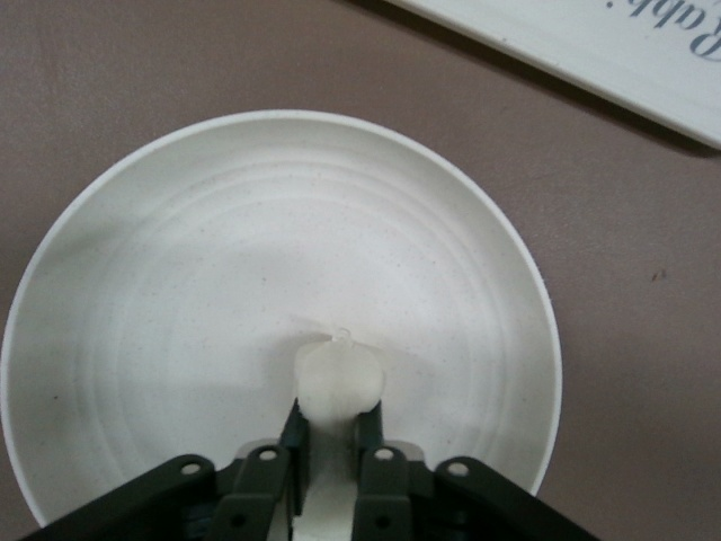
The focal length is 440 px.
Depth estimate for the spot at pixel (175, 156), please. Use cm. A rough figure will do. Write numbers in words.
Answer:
Fifteen centimetres.
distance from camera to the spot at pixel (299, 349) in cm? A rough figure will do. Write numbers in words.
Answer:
Seventeen centimetres.
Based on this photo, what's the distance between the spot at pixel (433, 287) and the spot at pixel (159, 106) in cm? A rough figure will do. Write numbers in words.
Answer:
Thirteen centimetres.
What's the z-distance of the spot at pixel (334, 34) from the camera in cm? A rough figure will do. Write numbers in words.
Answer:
Seventeen centimetres.
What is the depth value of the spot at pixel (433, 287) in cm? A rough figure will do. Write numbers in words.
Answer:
Seventeen centimetres.
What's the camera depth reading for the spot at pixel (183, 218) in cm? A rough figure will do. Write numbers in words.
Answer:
Sixteen centimetres.
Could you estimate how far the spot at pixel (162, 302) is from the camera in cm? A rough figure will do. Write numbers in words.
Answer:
Seventeen centimetres.
